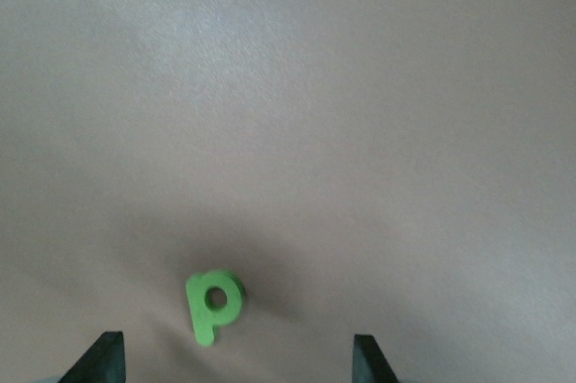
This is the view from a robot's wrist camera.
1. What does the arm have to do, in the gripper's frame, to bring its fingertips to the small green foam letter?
left 1.5 cm, up 0.7 cm, forward 1.3 cm
